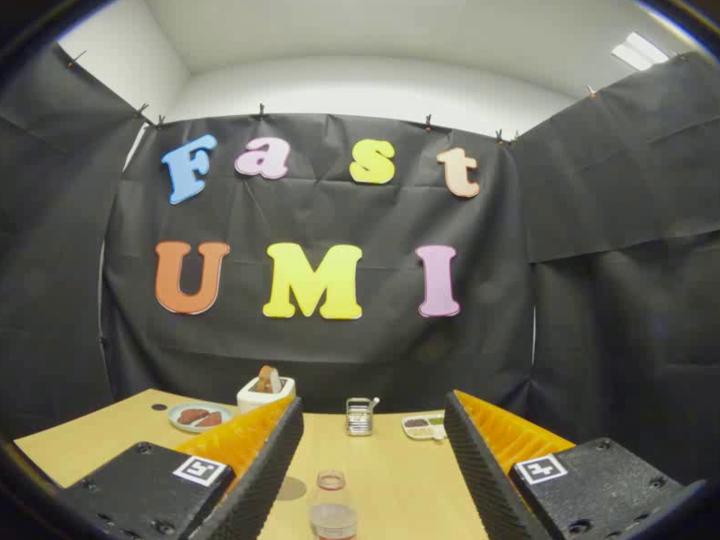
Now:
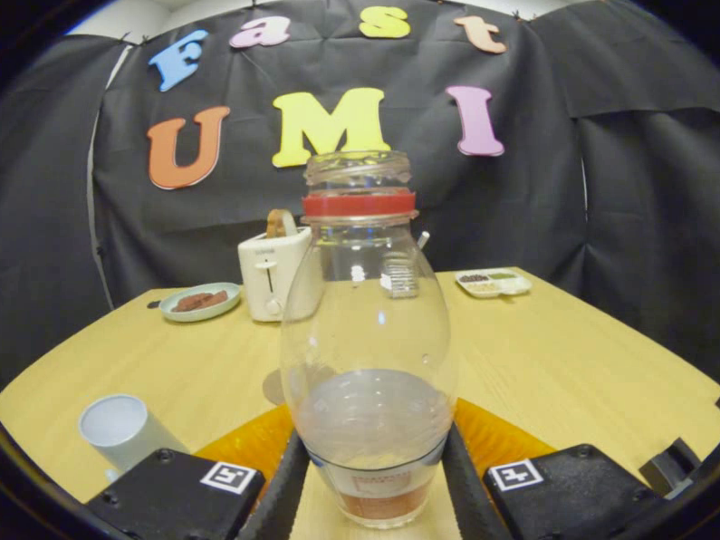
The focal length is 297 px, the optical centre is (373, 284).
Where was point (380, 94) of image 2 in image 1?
[359, 253]
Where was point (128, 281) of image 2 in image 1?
[128, 376]
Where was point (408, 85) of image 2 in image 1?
[384, 242]
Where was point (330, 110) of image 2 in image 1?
[314, 267]
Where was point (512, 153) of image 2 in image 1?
[467, 310]
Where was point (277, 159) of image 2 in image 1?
[267, 309]
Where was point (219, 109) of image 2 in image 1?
[220, 245]
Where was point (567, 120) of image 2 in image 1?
[525, 267]
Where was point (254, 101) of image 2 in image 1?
[250, 244]
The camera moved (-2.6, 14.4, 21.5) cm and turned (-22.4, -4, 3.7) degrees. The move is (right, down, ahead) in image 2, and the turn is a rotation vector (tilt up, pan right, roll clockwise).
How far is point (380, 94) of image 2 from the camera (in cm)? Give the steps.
In image 1: (359, 253)
Lens distortion: too large to triangulate
Depth: about 73.3 cm
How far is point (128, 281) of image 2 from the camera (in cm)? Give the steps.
In image 1: (128, 376)
Lens distortion: too large to triangulate
Depth: about 85.2 cm
